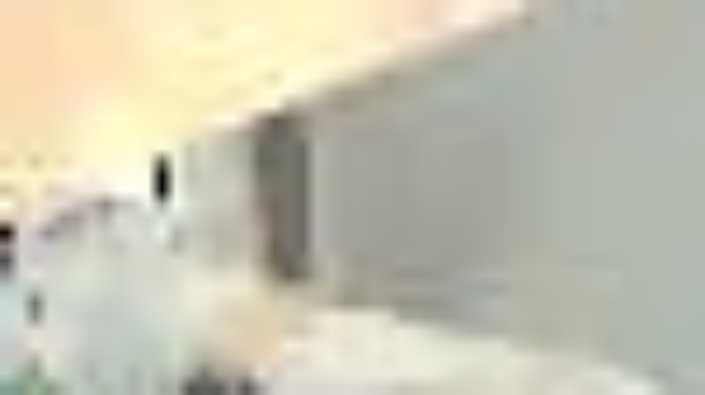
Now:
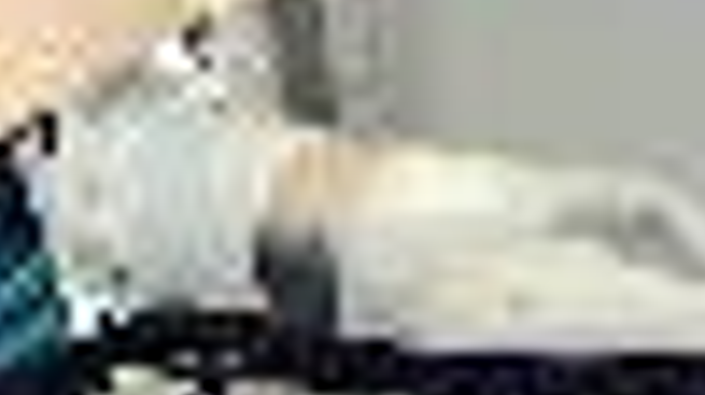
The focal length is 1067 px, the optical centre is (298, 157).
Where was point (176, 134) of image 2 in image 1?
[126, 269]
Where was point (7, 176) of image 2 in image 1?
out of view
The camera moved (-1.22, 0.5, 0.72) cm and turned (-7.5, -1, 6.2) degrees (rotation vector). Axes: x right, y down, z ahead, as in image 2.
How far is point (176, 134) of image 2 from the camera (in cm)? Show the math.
In image 1: (126, 269)
Lens distortion: small
Without the rotation = (126, 269) rotated by (7.5, 1, -6.2) degrees = (152, 146)
Disparity in x = 152 - 176 = -24 px
Pixels from centre = 152 - 298 = -146 px
Depth = (focal length * move right - pixels from centre * move ahead) / disparity = (1067 * (-1.22) - (-146) * 0.72) / (-24) = (-1301.74 - (-105.12)) / (-24) = -1196.62 / (-24) = 49.9 cm
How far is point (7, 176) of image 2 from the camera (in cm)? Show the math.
In image 1: out of view, so can't triangulate
Estimated depth ~ 48.3 cm
